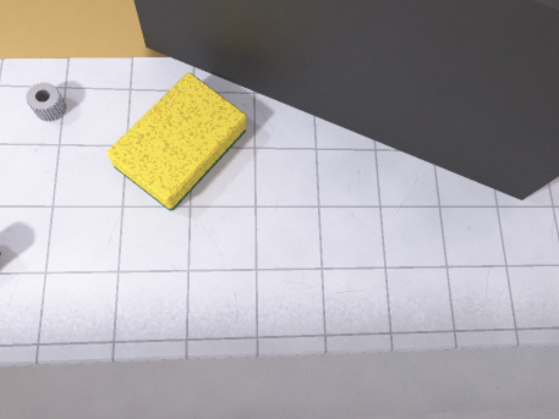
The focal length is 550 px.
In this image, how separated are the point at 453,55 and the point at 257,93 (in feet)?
0.669

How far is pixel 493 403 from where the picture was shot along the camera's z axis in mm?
1209

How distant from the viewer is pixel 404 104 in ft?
1.442

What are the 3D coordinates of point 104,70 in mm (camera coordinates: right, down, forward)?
(-159, -127, 511)

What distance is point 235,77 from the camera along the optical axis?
0.507 m

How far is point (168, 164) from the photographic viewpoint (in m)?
0.455

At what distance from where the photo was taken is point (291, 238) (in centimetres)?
47.5

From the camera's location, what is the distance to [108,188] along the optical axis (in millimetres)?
477

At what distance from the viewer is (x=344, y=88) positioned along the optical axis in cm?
45.3

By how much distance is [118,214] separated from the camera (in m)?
0.471

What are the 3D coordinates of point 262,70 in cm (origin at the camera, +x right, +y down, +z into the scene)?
(-1.5, -12.1, 47.7)

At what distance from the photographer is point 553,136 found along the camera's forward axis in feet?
1.313

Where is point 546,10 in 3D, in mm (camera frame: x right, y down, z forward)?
(151, -113, 303)
